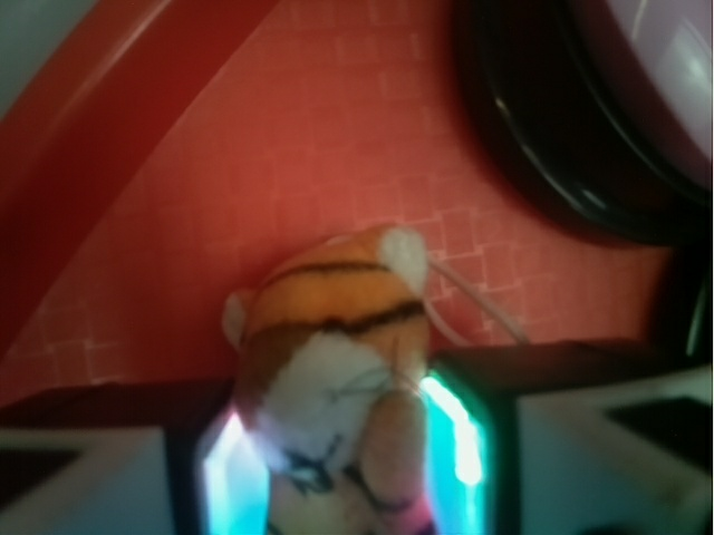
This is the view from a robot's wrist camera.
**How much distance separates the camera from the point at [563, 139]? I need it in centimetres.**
approximately 6.1 cm

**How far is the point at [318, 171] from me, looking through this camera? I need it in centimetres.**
approximately 6.9 cm

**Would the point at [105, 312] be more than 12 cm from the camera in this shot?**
no

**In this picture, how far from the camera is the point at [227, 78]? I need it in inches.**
approximately 2.6 in

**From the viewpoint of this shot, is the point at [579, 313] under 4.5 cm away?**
no

